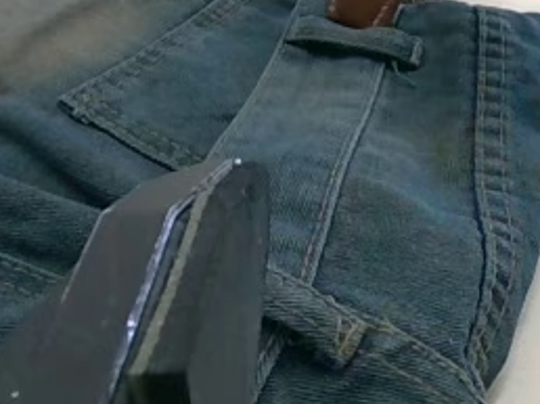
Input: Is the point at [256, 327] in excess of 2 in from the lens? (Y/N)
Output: Y.
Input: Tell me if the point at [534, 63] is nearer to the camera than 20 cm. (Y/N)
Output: N.
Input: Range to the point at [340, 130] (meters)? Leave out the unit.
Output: 0.285
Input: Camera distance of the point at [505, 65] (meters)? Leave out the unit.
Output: 0.311
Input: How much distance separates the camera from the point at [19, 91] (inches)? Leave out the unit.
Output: 11.8
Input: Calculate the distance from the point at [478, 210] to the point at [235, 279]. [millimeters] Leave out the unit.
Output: 195
